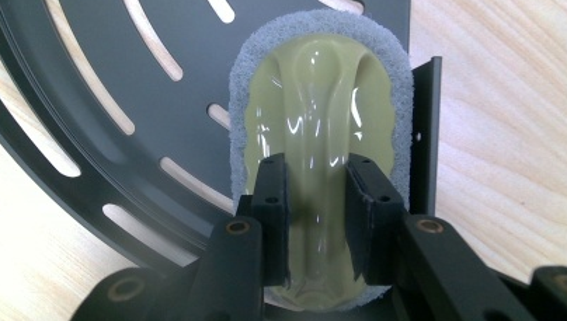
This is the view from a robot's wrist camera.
Report the depth value at the spot at pixel 59,153. about 177 millimeters
For this image, determine the depth of the spot at pixel 402,117. about 128 millimeters
The scrubber @ 319,105 is how far from the rack floor @ 129,48? about 125 millimeters
Where along the depth axis is the scrubber @ 319,105, counting from the camera? about 95 millimeters
farther from camera: the spot at pixel 25,282 or the spot at pixel 277,223? the spot at pixel 25,282
What's the camera depth reading for the rack floor @ 129,48? about 164 millimeters
